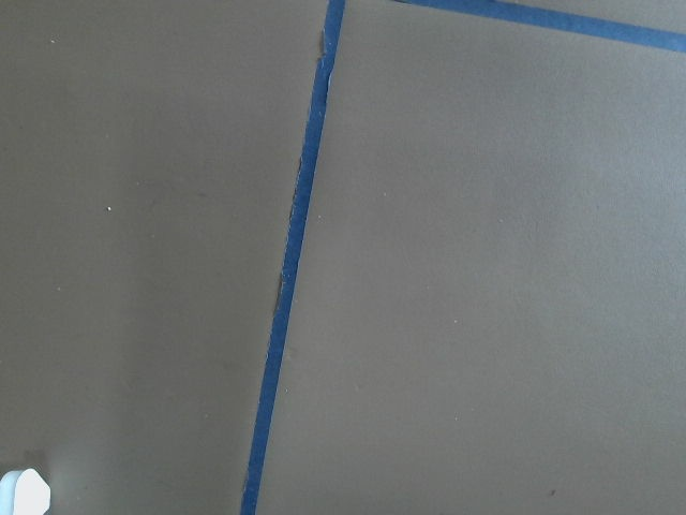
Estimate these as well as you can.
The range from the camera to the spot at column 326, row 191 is 306 mm.
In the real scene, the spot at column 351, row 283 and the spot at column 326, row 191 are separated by 59 mm, point to point.
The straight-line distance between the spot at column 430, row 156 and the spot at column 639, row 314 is 162 mm.
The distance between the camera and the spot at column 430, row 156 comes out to 301 mm.
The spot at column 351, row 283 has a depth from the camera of 311 mm.
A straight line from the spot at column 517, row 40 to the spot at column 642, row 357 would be 209 mm long.
